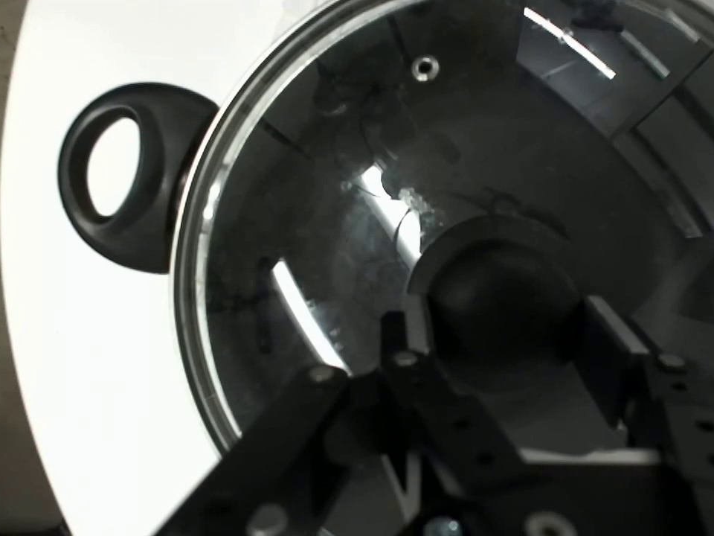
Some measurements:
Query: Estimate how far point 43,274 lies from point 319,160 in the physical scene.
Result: about 26.4 centimeters
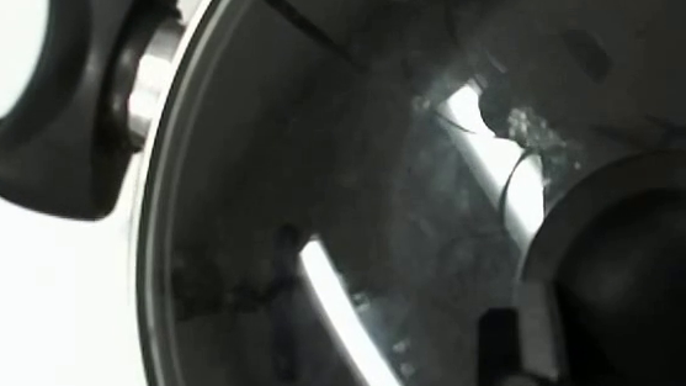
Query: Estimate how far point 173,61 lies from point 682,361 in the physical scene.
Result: about 14.5 centimeters
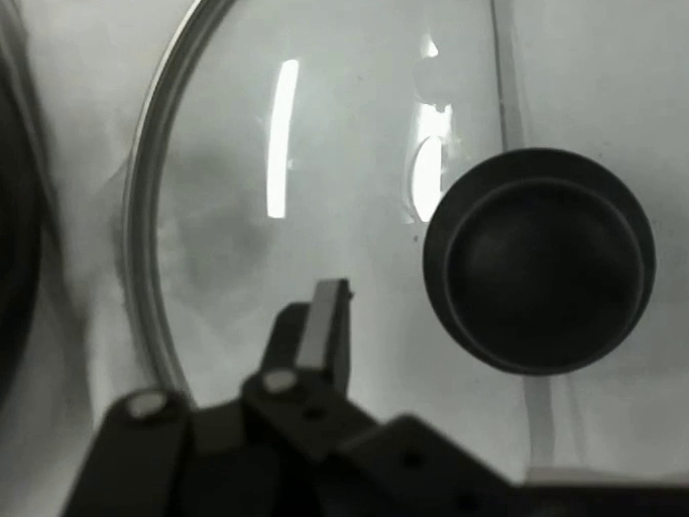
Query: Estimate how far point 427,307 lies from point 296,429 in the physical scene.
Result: about 12.9 centimeters
